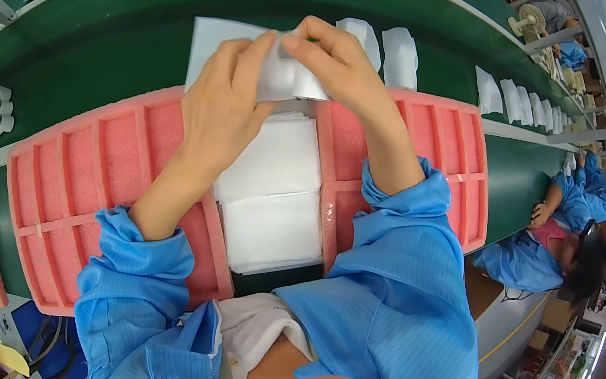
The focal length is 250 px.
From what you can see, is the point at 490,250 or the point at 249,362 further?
the point at 490,250

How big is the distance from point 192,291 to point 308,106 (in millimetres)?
337

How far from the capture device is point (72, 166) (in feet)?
0.892

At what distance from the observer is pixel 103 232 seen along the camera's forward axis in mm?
224

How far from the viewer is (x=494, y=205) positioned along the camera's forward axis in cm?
59.3

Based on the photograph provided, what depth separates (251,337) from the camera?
0.683 ft

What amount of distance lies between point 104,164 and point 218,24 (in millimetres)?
258

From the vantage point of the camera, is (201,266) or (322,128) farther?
(322,128)

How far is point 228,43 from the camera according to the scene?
18.4 centimetres

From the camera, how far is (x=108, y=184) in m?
0.292

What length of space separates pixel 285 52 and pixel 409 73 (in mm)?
353

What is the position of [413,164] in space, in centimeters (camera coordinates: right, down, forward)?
(13.8, -3.1, 29.0)

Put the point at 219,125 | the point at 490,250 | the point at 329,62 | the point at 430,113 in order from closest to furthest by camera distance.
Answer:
the point at 329,62 → the point at 219,125 → the point at 430,113 → the point at 490,250

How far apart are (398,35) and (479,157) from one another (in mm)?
337

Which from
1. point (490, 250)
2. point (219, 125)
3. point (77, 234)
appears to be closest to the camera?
point (219, 125)

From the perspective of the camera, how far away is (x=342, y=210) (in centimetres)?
40.4

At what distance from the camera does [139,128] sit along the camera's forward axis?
29.2 cm

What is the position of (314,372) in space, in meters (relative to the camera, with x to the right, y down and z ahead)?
(0.012, 0.147, 0.162)

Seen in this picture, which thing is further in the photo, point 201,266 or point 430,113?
point 430,113

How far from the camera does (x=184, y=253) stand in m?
0.290

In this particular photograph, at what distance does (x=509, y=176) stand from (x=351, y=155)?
62.3 centimetres

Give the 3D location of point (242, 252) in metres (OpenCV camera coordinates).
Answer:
(-0.089, 0.094, 0.356)

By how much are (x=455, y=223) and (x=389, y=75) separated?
345mm
